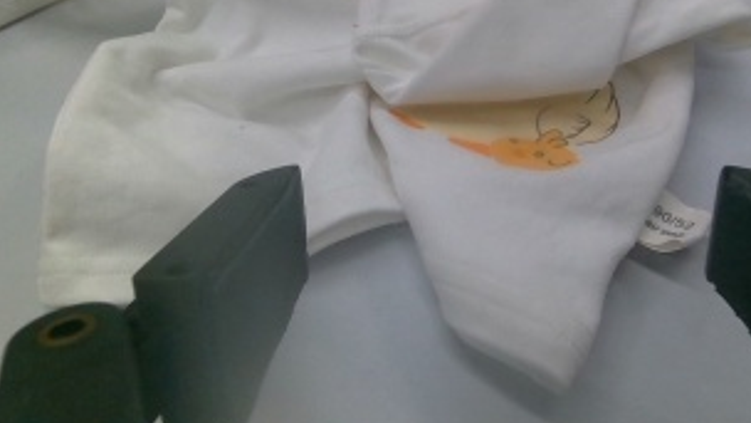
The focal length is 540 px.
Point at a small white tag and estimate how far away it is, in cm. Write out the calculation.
Position in the image: (675, 223)
Opposite edges: (648, 215), (699, 239)
Size in the image = √((699 − 648)² + (239 − 215)²) = 56 px
True size ≈ 1.7 cm
Distance = focal length × true size ÷ size in the image = 540 × 1.7 ÷ 56 = 16.4 cm
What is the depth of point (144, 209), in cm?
20.2
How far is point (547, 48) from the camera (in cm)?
19.7
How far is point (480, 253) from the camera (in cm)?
16.8
